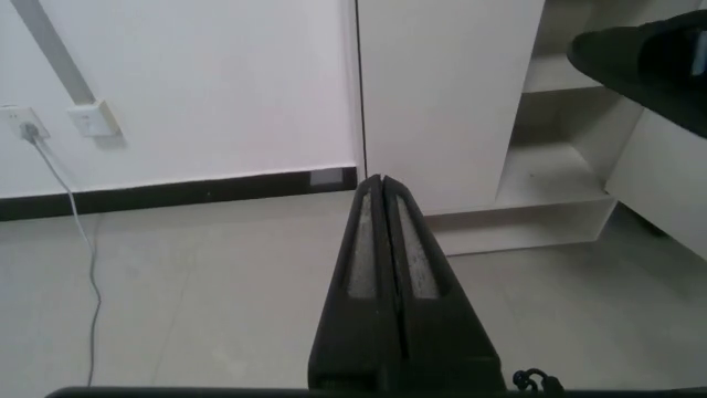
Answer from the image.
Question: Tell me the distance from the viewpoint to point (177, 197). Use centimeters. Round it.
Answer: 80 centimeters

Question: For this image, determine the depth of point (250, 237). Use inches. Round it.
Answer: 29 inches

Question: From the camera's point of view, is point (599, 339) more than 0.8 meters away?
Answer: No

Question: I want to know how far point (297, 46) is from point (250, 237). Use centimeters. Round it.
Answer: 38 centimeters

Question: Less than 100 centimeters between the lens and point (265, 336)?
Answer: Yes

